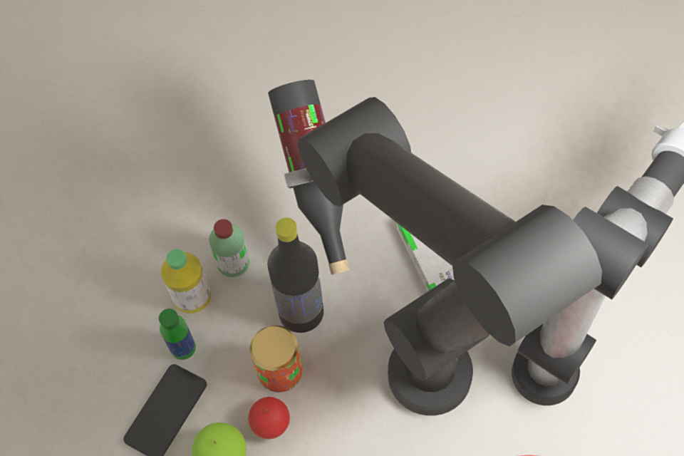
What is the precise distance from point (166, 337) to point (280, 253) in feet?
0.81

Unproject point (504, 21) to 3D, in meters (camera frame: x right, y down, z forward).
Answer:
(0.319, -0.405, 1.900)

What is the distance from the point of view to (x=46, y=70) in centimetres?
188.0

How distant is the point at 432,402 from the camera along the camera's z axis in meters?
1.51

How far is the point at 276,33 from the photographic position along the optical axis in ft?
6.25

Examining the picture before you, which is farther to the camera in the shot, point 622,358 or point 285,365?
point 622,358

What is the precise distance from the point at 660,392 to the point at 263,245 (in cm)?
69.7

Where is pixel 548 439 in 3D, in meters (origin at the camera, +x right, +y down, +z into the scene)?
(0.320, 0.329, 1.508)

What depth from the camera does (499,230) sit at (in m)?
1.00

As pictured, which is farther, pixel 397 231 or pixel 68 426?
pixel 397 231

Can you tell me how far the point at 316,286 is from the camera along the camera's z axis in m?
1.49

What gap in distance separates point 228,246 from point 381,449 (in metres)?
0.40

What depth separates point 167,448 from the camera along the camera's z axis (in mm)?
1515

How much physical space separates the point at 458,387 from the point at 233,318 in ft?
1.28

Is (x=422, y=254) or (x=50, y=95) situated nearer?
(x=422, y=254)

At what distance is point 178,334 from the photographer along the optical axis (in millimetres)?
1509

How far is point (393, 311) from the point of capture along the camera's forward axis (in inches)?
63.74

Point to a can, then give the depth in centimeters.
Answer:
[276,358], 147.0 centimeters
